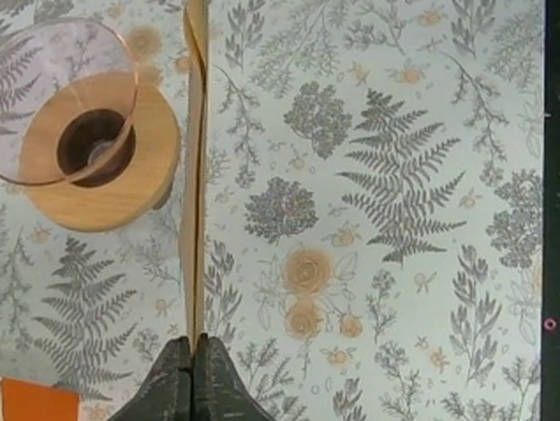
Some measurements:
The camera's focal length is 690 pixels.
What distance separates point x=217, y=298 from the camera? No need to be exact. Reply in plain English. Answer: In camera coordinates, point x=217, y=298 has a depth of 0.58 m.
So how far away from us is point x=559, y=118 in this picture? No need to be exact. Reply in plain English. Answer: The camera sees point x=559, y=118 at a depth of 0.59 m.
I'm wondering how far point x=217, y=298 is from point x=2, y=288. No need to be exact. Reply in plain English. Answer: Measured in 3D, the distance from point x=2, y=288 to point x=217, y=298 is 0.21 m.
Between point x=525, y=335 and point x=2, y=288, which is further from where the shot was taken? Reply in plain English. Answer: When point x=2, y=288 and point x=525, y=335 are compared by camera distance, the farther is point x=2, y=288.
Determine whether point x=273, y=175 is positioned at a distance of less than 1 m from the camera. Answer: Yes
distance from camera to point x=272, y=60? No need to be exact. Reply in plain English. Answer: Point x=272, y=60 has a depth from the camera of 0.65 m.
